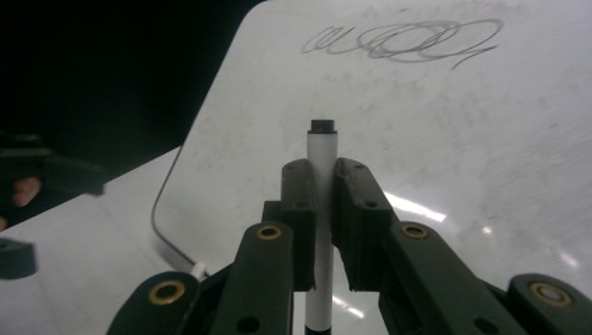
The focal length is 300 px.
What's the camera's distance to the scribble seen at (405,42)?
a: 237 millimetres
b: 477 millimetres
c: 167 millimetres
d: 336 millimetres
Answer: a
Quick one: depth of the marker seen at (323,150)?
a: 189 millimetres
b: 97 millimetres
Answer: b
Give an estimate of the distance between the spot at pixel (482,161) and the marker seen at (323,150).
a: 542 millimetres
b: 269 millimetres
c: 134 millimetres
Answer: c
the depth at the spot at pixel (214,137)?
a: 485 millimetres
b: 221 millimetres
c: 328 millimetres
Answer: c
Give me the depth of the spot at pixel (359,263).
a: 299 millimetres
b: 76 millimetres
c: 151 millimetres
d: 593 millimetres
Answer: b
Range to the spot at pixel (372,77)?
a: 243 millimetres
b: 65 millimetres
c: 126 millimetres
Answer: a
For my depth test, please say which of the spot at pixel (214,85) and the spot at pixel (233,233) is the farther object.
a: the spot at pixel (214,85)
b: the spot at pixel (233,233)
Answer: a
